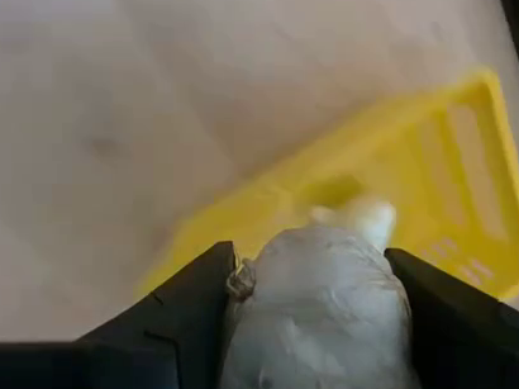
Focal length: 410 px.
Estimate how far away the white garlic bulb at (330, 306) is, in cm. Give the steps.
Real span ≈ 3.4 cm
Endpoints: (236, 306), (408, 306)
Apparent span = 408 - 236 = 172 px
Distance from the camera = focal length · real span / apparent span = 410 · 3.4 / 172 = 8.1 cm
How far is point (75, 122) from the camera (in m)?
0.169
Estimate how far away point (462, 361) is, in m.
0.071
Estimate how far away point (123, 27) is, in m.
0.163
